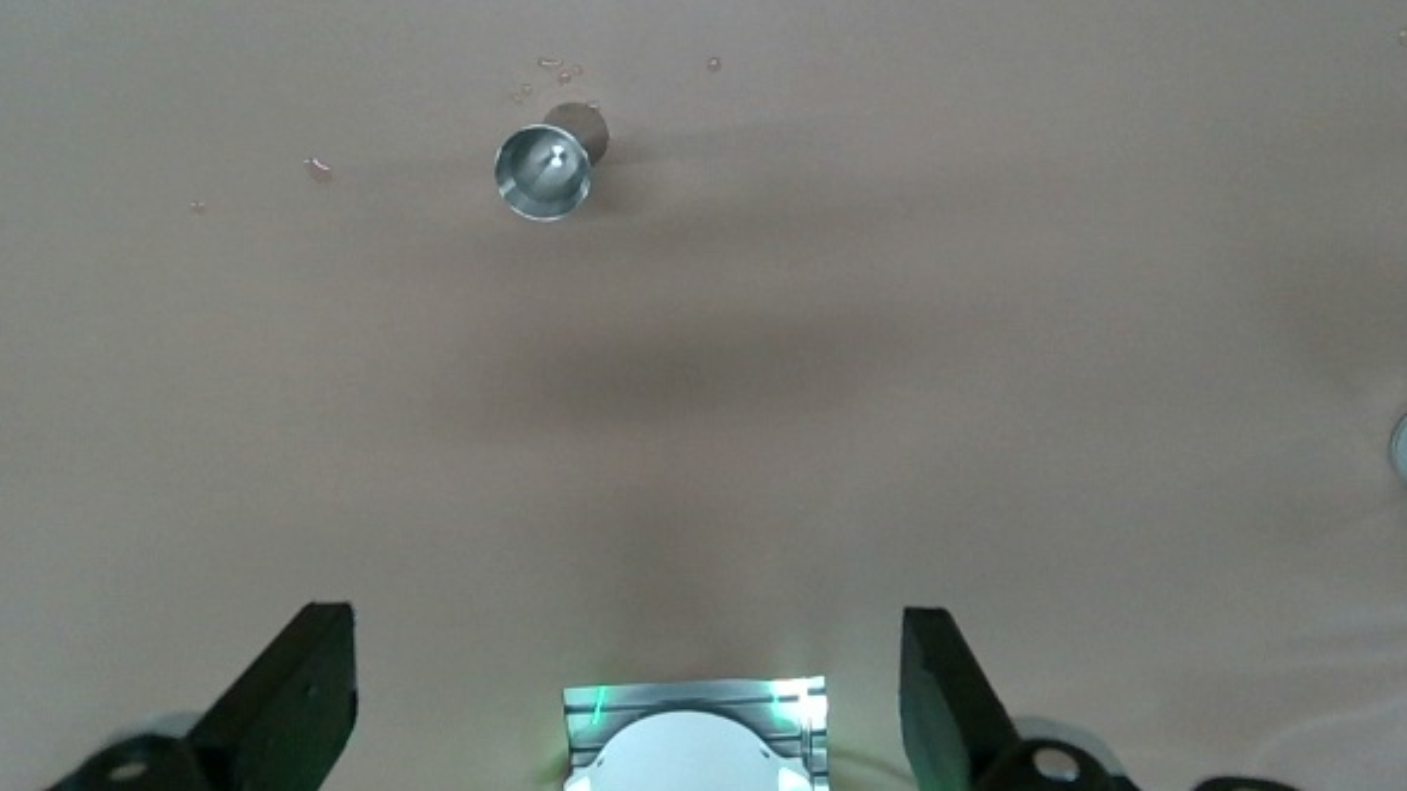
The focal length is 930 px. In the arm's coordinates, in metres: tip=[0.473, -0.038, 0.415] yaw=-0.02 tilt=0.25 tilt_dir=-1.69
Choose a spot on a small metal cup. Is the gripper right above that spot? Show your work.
Small metal cup: at (548, 158)
Where the gripper would land: (691, 141)
Error right in the picture ≈ -0.069 m
Error up in the picture ≈ 0.012 m
Picture right, in the arm's axes = (cos(yaw), sin(yaw)) = (cos(-0.02), sin(-0.02)) = (1.000, -0.020)
Picture up, in the arm's axes = (-sin(yaw), cos(yaw)) = (0.020, 1.000)
Move = error right * picture right + error up * picture up = -0.069 * (1.000, -0.020) + 0.012 * (0.020, 1.000) = (-0.069, 0.013) m
New position = tip + move = (0.473, -0.038) + (-0.069, 0.013) = (0.404, -0.025) m
Distance to move = sqrt((-0.069)^2 + 0.013^2) = 0.070 m
Lined up (within 0.02 m)? 0.070 >= 0.02, so no
